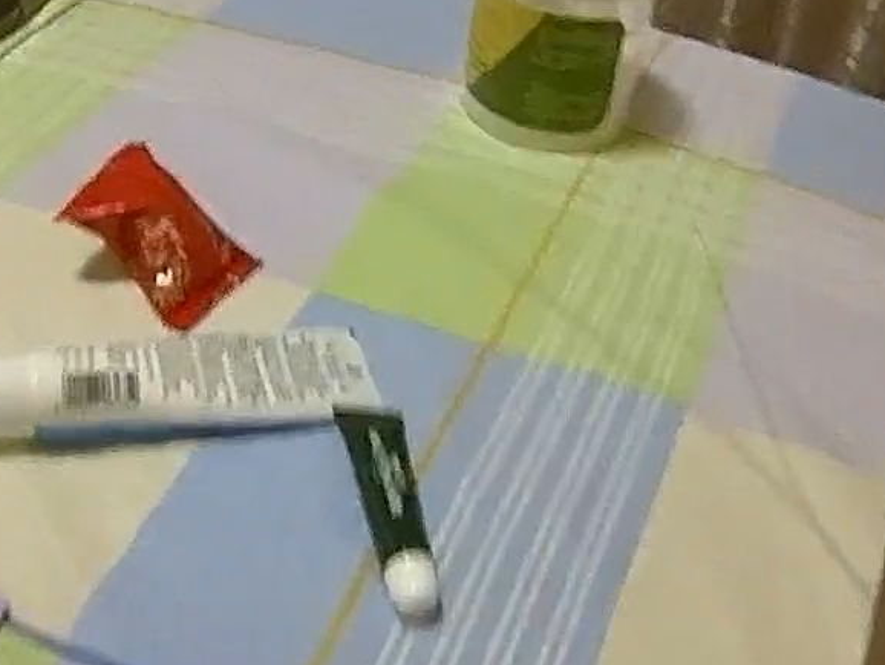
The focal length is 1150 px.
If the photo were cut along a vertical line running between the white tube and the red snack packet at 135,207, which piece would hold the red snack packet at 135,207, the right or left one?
left
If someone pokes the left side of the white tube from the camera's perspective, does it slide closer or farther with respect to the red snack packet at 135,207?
farther
